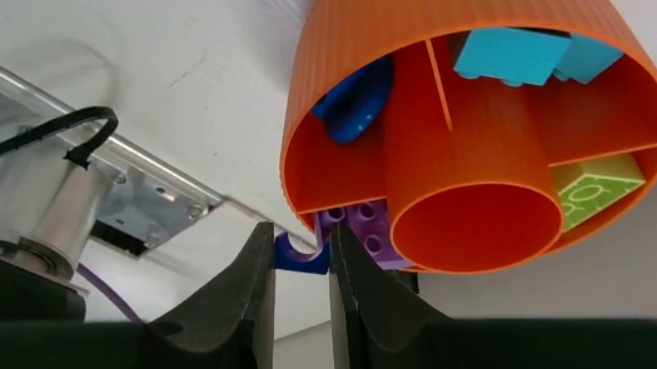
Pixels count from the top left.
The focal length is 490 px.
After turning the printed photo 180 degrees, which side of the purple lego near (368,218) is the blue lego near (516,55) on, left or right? left
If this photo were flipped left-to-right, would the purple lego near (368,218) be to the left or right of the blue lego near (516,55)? right
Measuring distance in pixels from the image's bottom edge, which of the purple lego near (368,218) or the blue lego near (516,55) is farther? the blue lego
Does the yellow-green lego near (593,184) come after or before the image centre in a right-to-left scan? before
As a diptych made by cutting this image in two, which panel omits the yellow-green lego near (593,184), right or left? left
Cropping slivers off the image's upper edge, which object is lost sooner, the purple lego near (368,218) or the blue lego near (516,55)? the blue lego
